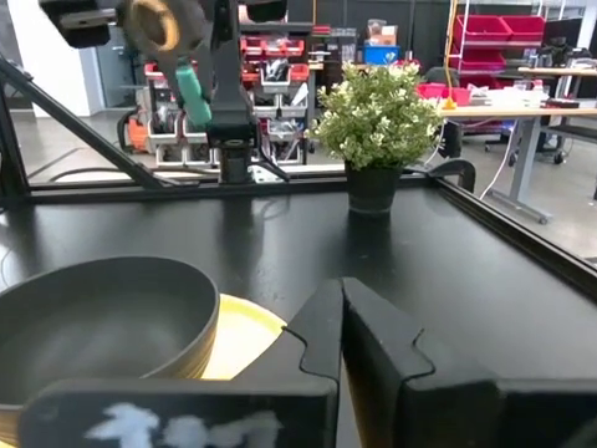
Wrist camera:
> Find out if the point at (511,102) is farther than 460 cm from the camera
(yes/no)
no
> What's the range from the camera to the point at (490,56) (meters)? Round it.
3.59
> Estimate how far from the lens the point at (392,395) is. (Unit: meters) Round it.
0.06
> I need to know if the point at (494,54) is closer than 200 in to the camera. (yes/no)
yes
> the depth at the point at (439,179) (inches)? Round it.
28
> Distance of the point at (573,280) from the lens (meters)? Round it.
0.43
